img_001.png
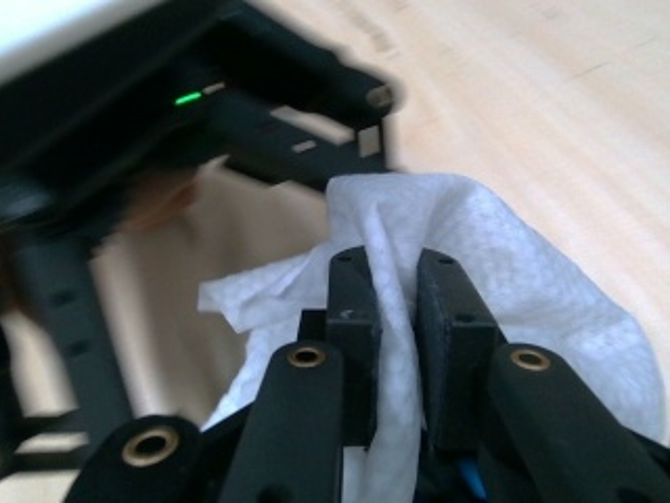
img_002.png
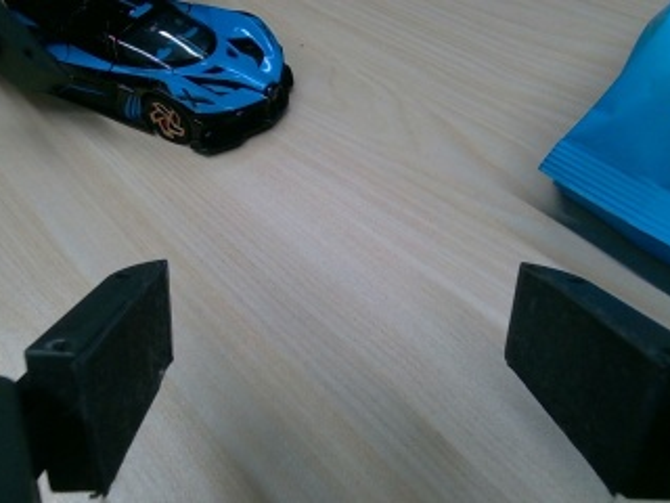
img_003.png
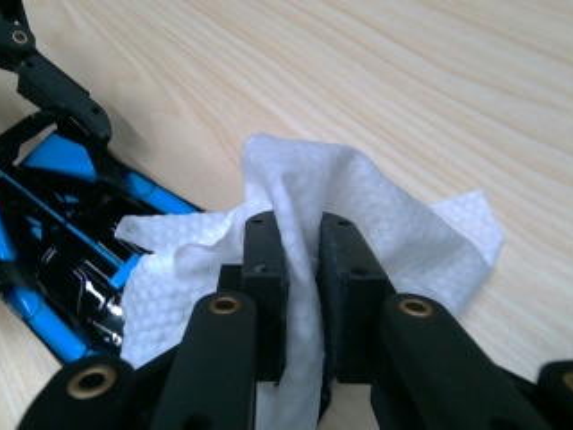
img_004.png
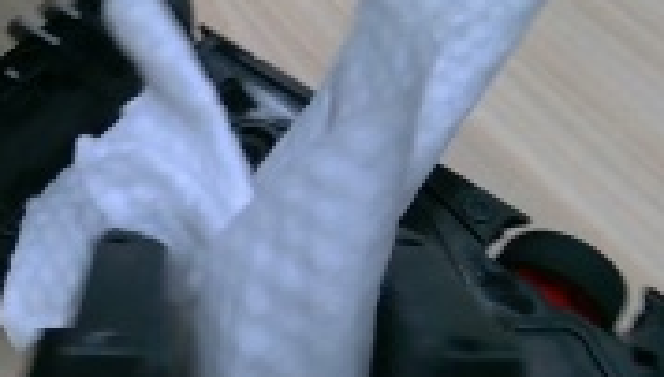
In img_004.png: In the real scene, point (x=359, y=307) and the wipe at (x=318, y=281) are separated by 0.5 cm, point to point.
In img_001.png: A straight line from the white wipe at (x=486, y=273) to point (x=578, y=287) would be 2.3 cm long.
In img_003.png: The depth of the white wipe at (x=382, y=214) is 10.6 cm.
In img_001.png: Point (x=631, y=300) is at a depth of 13.6 cm.
